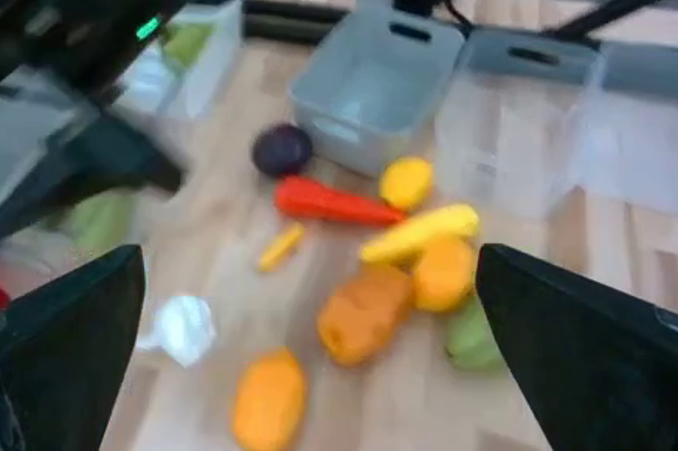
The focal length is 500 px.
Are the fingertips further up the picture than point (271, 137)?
nope

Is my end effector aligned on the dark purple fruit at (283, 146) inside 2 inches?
nope

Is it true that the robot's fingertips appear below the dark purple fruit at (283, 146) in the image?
yep

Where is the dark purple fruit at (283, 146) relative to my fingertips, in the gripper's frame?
right 0.3 inches, down 3.5 inches, forward 16.4 inches

